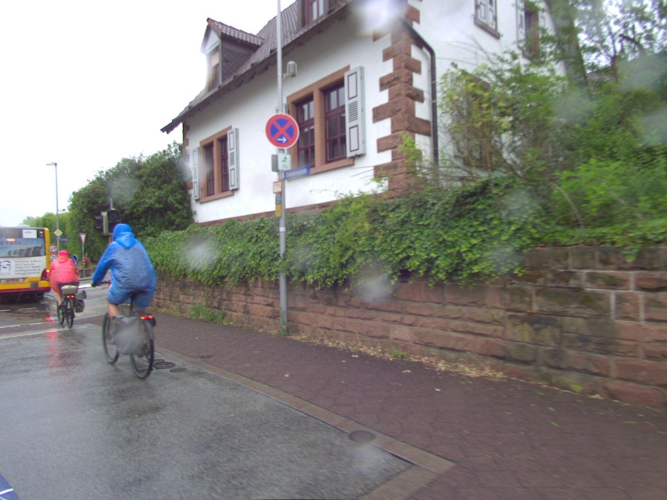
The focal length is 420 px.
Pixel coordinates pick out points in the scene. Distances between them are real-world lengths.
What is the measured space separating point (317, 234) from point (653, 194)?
14.4 feet

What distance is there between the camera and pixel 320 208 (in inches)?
382

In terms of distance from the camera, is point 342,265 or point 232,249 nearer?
point 342,265

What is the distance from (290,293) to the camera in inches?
280

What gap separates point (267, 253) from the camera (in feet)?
25.6

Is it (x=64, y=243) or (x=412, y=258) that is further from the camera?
(x=64, y=243)

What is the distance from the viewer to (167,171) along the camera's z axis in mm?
14652

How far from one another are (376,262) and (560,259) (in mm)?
2153

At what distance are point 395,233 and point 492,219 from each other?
3.96 ft

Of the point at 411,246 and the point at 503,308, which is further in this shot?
the point at 411,246

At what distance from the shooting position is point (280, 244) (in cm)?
775

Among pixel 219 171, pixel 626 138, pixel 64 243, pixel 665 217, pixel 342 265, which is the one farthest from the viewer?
pixel 64 243

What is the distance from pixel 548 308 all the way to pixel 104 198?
13.8 metres

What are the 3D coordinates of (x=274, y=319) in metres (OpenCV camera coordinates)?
(-1.07, 1.24, 7.53)

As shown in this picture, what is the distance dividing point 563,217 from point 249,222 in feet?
28.1

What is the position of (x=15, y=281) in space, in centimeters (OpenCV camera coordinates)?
(-1135, 110, 1402)

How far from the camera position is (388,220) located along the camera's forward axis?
6075mm

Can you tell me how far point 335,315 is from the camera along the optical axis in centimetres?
650

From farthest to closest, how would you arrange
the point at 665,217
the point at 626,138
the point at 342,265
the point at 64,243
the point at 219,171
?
the point at 64,243 > the point at 219,171 > the point at 626,138 > the point at 342,265 > the point at 665,217

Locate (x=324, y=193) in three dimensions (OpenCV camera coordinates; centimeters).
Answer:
(-22, -127, 959)

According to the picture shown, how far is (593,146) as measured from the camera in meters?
6.11

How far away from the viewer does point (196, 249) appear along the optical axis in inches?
400

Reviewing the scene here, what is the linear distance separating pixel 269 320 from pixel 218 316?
5.97 ft
